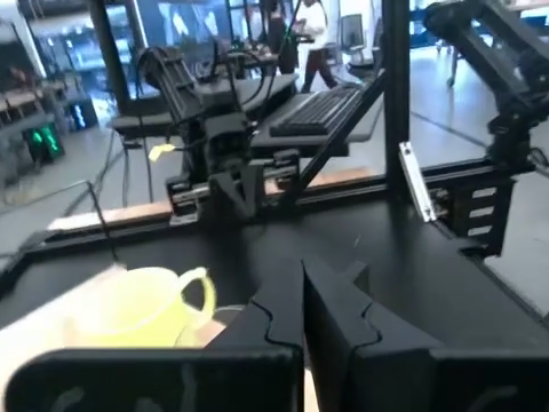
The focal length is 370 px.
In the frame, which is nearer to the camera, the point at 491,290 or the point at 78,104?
the point at 491,290

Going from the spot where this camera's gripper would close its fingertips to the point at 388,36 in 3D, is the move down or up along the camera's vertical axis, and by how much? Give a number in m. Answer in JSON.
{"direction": "up", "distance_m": 0.297}

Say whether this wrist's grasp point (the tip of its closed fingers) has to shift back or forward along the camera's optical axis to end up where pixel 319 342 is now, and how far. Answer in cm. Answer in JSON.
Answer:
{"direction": "back", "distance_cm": 2.9}

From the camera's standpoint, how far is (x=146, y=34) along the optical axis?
100.9cm

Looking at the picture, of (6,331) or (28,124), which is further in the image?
(28,124)

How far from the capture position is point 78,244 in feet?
2.311

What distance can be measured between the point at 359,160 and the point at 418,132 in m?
2.811

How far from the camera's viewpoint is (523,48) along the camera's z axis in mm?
689

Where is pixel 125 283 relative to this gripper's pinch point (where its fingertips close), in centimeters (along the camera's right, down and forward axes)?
(-14.9, 5.3, 23.5)

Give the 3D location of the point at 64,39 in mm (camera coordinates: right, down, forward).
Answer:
(-2813, -2230, 4881)

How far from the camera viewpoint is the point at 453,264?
0.517 m

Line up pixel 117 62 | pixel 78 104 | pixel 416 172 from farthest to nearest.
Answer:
pixel 78 104, pixel 117 62, pixel 416 172

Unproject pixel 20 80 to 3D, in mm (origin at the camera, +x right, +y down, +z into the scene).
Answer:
(-3151, -1550, 4491)

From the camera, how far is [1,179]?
433.7cm

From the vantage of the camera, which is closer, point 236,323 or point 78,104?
point 236,323

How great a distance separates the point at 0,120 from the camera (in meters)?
4.327

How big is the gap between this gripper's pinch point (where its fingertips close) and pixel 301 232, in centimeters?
54.7

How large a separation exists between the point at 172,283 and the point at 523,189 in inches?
122.83

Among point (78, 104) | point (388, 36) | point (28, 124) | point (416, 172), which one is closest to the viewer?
point (388, 36)

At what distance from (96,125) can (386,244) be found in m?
5.748

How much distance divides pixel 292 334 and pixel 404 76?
2.157 feet

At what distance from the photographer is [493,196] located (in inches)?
30.62

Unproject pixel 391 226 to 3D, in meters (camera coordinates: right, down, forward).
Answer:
(0.199, 0.034, 0.633)

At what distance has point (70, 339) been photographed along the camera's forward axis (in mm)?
416

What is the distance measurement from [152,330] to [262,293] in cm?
24.9

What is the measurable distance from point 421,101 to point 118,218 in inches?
159.92

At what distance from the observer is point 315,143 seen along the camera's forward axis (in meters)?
0.944
